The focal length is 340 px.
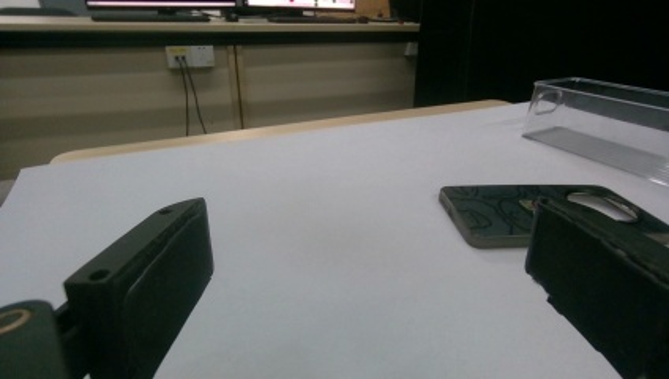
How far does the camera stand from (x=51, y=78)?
3.757ft

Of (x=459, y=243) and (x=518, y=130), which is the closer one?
(x=459, y=243)

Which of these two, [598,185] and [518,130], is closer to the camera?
[598,185]

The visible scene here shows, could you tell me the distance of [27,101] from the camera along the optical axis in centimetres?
114.1

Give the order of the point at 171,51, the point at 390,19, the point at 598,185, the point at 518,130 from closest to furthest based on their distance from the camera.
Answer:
the point at 598,185 → the point at 518,130 → the point at 171,51 → the point at 390,19

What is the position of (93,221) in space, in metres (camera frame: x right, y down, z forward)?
(-0.189, 0.025, 0.266)

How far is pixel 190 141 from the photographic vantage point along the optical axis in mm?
479

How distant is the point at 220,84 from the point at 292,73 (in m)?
0.334

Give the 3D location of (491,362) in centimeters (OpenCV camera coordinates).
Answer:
(7.9, 8.7, 17.1)

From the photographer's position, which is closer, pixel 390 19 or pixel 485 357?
pixel 485 357

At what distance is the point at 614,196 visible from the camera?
30.7 centimetres

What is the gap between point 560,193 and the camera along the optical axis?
1.005 feet

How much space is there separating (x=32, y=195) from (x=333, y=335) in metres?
0.296

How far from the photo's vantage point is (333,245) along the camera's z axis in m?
0.250

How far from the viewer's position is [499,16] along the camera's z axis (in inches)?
52.03

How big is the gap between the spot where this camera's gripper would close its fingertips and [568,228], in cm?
5.6

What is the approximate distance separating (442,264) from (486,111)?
437 mm

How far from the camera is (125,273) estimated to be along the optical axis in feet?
0.194

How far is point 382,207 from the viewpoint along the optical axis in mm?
299

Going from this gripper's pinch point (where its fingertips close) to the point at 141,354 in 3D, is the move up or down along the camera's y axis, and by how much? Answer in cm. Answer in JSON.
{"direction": "down", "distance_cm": 2.3}

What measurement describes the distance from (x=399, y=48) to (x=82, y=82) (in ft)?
4.678

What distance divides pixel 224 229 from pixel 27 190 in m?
0.196

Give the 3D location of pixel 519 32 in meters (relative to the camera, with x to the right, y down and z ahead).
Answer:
(0.679, -0.579, 1.250)

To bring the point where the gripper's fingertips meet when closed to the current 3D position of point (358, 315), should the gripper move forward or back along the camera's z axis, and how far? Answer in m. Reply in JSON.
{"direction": "forward", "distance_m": 0.082}

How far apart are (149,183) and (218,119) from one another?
4.107 ft

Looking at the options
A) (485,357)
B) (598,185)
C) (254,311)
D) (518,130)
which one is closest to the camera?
(485,357)

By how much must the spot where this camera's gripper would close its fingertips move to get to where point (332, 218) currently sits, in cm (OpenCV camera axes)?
(-1.2, 1.6, 16.7)
